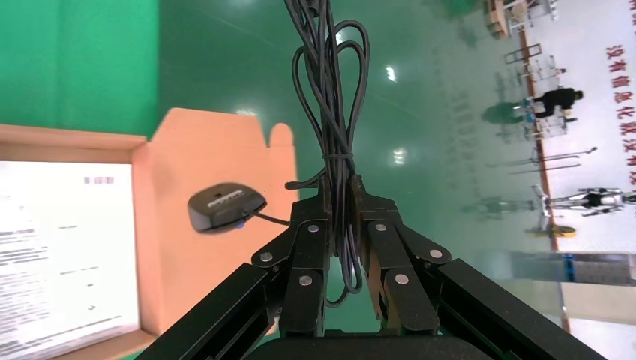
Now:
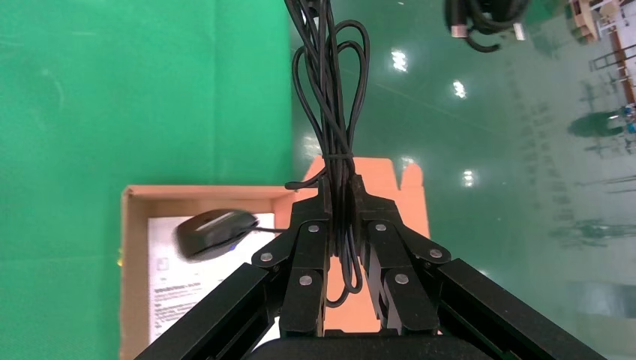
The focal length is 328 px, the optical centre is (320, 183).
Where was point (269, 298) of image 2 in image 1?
on the gripper
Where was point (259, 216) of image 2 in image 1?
[115, 166]
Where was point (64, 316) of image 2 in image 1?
out of view
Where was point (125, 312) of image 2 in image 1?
out of view
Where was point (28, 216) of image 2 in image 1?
out of view
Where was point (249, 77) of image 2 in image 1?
[105, 21]
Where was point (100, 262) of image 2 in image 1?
out of view
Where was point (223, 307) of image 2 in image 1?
on the gripper
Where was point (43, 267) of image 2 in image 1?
out of view
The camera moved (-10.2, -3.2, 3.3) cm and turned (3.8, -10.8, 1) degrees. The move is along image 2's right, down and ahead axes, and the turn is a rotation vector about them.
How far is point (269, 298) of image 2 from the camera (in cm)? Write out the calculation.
Match in image 1: it moves with the camera, so can't triangulate
Depth by eye: about 9.7 cm
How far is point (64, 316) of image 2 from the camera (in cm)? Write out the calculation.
Match in image 1: out of view, so can't triangulate
Depth by eye: about 28.3 cm
